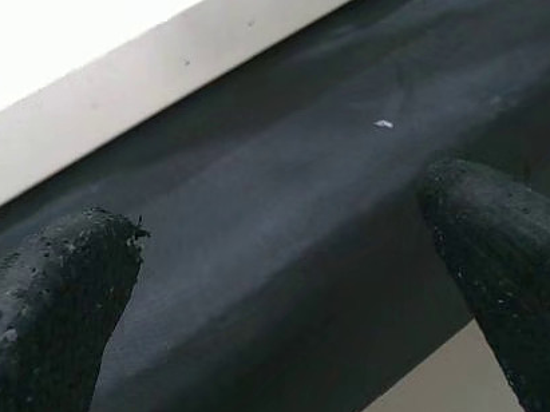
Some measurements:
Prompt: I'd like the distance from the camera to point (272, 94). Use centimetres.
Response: approximately 21.1 centimetres

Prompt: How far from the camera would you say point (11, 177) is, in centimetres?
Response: approximately 18.4 centimetres

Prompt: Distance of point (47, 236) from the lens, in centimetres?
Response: approximately 7.9 centimetres

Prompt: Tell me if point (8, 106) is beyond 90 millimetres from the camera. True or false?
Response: true

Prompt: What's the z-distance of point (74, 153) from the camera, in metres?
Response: approximately 0.191 metres

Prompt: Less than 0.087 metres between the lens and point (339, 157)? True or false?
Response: false

